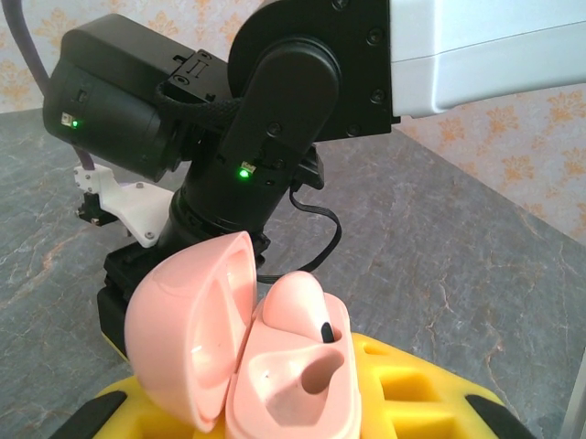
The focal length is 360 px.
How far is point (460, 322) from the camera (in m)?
0.40
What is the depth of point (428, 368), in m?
0.07
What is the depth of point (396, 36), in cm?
13.1
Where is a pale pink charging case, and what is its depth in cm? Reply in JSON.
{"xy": [204, 357], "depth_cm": 5.5}
